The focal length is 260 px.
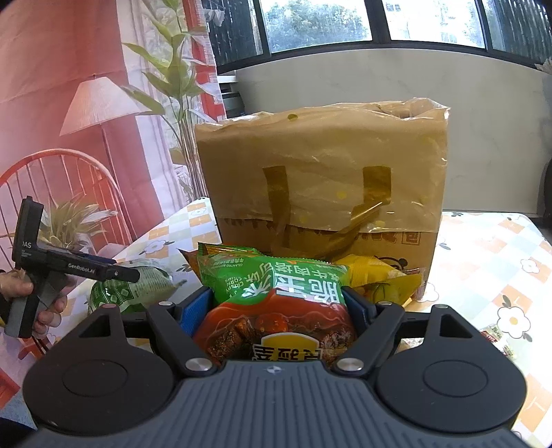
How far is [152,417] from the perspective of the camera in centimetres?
3.6

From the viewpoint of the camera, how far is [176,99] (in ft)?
2.223

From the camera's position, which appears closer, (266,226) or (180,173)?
(266,226)

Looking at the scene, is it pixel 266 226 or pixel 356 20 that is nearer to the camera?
pixel 266 226

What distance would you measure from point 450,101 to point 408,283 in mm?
1434

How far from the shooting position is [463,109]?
1.038 m

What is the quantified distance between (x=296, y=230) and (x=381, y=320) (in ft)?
0.736

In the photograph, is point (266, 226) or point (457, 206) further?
point (457, 206)

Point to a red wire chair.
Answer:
[68, 172]

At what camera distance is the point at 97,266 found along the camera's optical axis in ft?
0.806

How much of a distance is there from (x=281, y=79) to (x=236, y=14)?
0.695 m

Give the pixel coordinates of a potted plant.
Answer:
(79,221)

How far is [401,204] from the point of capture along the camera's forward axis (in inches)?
9.20

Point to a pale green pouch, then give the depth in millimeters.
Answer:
(127, 289), 282 millimeters

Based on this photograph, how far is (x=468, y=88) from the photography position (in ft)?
3.169

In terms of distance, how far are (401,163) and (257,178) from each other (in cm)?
16.0

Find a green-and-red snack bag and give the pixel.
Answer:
(276, 310)

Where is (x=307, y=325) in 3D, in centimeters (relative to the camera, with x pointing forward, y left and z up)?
(9.5, -1.2, -3.8)

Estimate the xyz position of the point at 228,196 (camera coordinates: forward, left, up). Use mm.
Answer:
(331, 62, 42)

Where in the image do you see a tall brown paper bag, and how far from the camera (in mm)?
(321,179), 260 mm

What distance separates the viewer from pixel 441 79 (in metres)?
1.013

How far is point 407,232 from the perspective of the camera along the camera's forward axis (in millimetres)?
246
